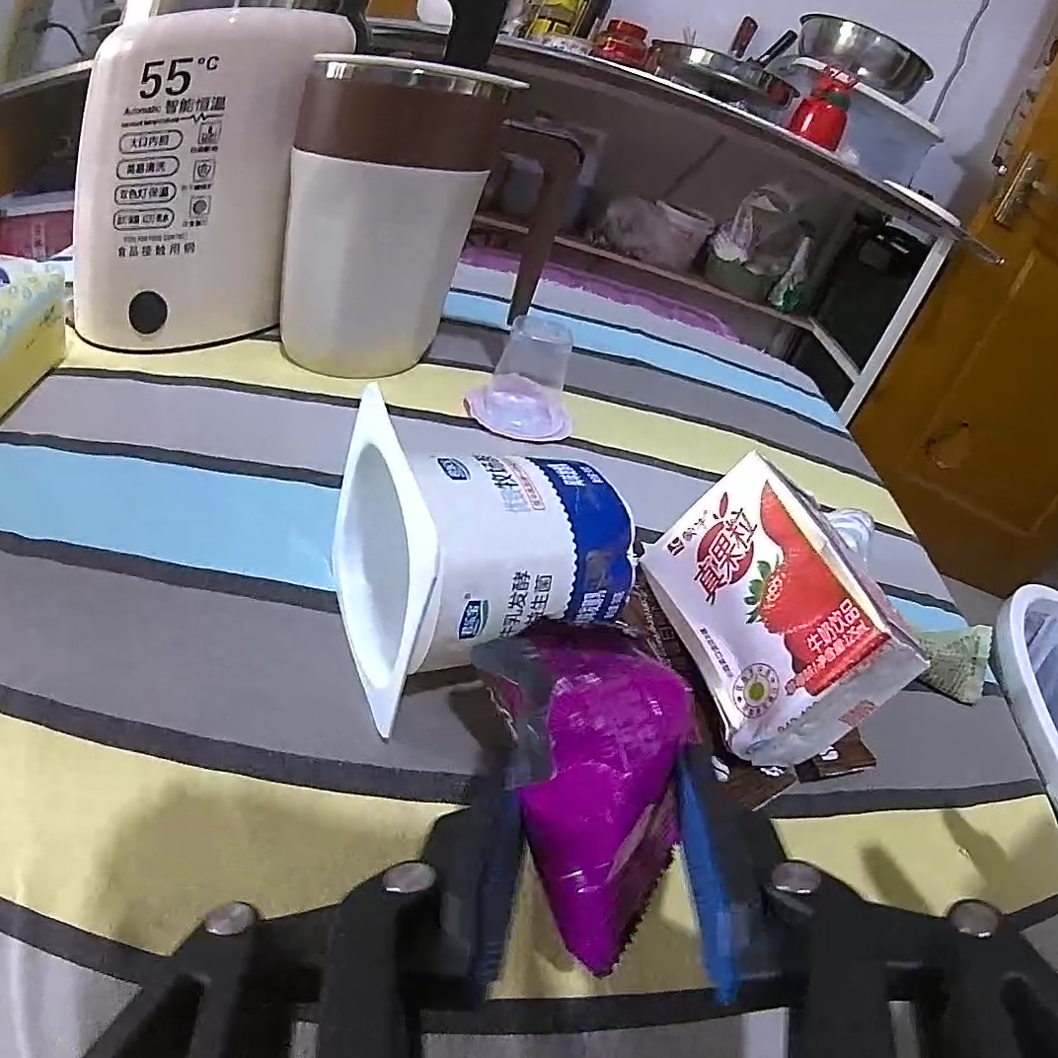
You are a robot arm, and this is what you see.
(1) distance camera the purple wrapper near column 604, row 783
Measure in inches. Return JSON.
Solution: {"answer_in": 3.9}
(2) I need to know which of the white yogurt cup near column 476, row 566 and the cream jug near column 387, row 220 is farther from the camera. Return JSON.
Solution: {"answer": "cream jug"}
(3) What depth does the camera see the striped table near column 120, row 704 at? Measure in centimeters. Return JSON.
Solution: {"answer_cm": 11.0}
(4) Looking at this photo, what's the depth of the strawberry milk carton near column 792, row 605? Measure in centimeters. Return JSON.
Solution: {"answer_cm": 14.5}
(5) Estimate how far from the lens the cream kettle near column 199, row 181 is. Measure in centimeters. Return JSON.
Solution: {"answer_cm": 15.8}
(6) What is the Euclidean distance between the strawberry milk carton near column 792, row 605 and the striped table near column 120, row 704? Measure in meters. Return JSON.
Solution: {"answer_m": 0.168}
